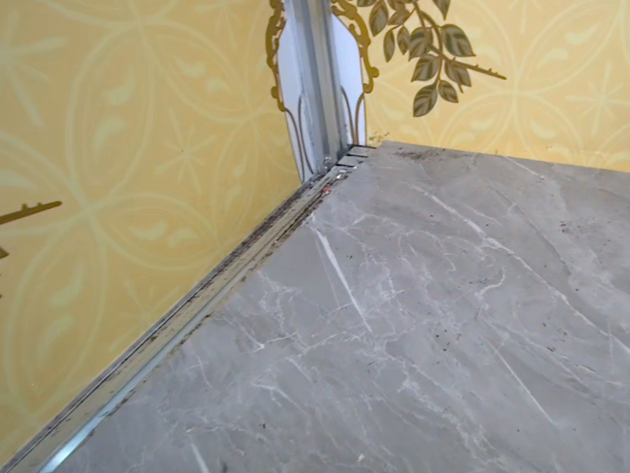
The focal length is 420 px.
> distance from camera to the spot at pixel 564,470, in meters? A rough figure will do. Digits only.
0.17
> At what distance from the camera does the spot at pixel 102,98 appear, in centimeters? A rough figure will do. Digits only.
35
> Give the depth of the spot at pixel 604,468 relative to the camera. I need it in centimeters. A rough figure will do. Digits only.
17
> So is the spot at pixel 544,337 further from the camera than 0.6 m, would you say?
No
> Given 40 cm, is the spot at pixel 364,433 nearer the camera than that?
Yes
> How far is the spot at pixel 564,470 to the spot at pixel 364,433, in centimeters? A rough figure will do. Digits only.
10
